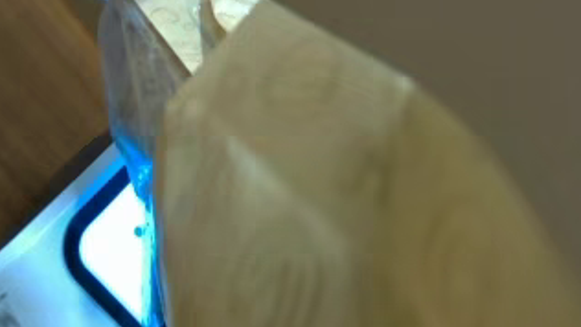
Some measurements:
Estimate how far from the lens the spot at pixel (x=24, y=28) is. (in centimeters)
about 28.5 cm
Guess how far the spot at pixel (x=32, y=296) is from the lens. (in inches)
about 7.4 in
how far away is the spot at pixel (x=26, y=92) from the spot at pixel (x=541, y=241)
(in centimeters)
about 27.6 cm
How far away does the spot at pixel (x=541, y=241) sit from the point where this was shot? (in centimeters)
about 33.2 cm
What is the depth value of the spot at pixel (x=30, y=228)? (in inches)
about 7.5 in
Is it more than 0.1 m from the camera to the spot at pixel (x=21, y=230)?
yep
